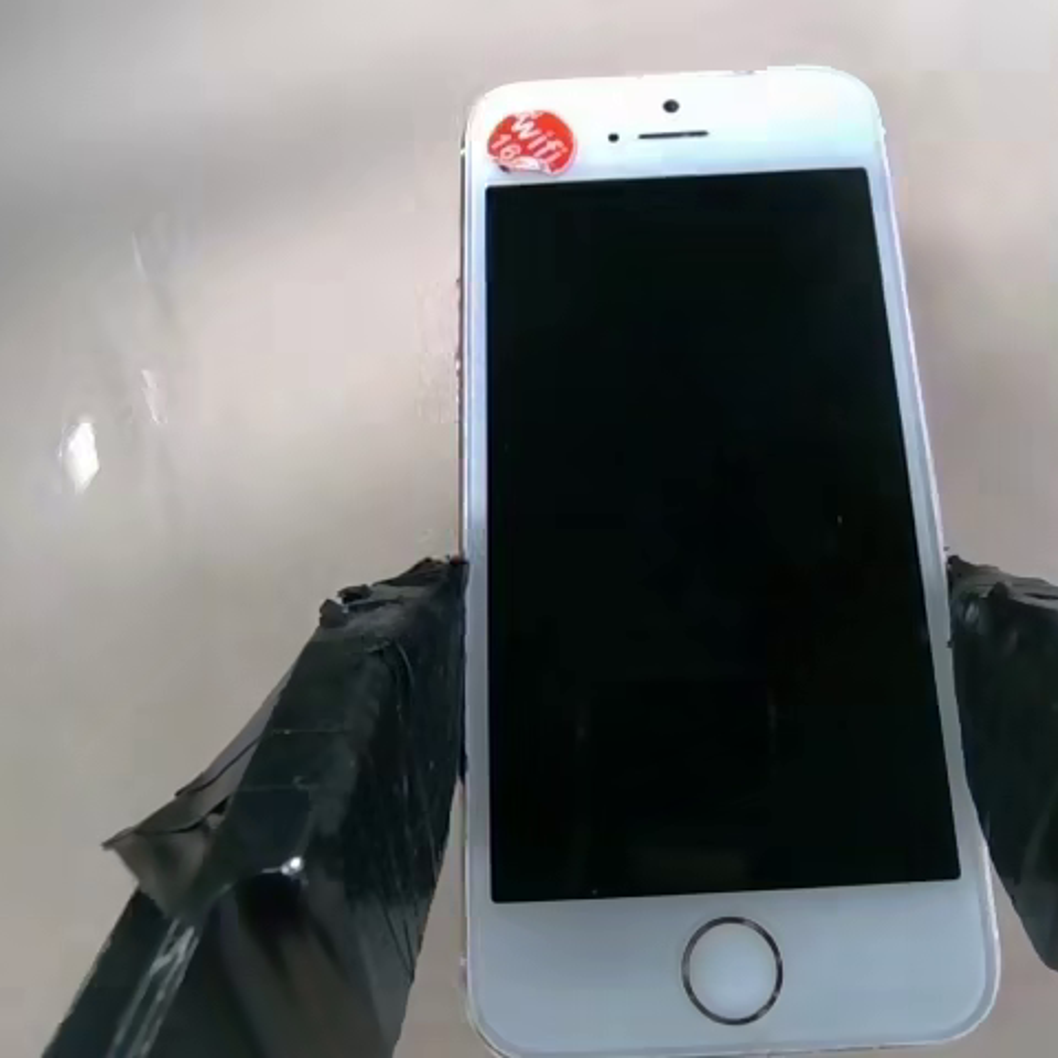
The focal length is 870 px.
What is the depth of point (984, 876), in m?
0.089
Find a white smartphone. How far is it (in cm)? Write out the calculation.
Location: (704, 554)
Opposite edges: (467, 577), (943, 551)
Span in pixels = sqrt((943 - 467)^2 + (577 - 551)^2) = 477 px
True span: about 5.4 cm
Distance = focal length * true span / span in pixels = 870 * 5.4 / 477 = 9.8 cm
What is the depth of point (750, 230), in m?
0.112
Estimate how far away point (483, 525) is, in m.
0.102
